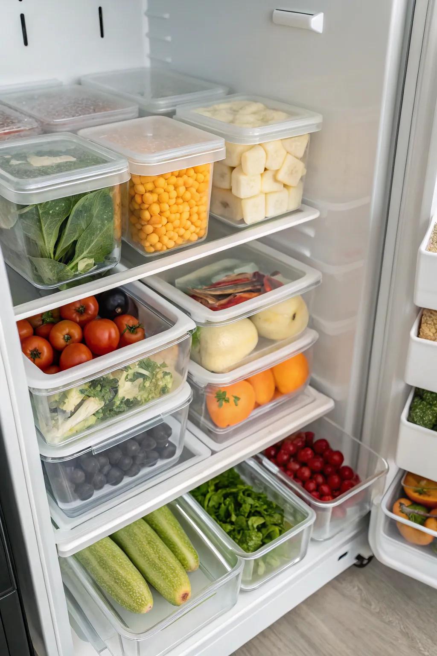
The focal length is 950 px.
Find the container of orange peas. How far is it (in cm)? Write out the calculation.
Location: (163, 179)
Endpoints: (150, 116), (179, 247)
Apparent size = √((179 - 150)² + (247 - 116)²) = 134 px
Real size ≈ 14.7 cm
Depth = focal length · real size / apparent size = 950 · 14.7 / 134 = 104.2 cm
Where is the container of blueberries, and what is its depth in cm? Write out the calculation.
Location: (115, 457)
Endpoints: (48, 493), (187, 415)
Apparent size = √((187 - 48)² + (493 - 415)²) = 159 px
Real size ≈ 18.0 cm
Depth = focal length · real size / apparent size = 950 · 18.0 / 159 = 107.5 cm
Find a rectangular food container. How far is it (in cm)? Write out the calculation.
Location: (115, 375)
Endpoints: (37, 428), (192, 321)
Apparent size = √((192 - 37)² + (428 - 321)²) = 188 px
Real size ≈ 20.4 cm
Depth = focal length · real size / apparent size = 950 · 20.4 / 188 = 103.1 cm
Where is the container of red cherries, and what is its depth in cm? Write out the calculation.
Location: (327, 474)
Endpoints: (284, 439), (369, 508)
Apparent size = √((369 - 284)² + (508 - 439)²) = 109 px
Real size ≈ 14.8 cm
Depth = focal length · real size / apparent size = 950 · 14.8 / 109 = 129.0 cm
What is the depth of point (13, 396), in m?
0.922
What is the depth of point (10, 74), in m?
1.197
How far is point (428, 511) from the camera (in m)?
1.224
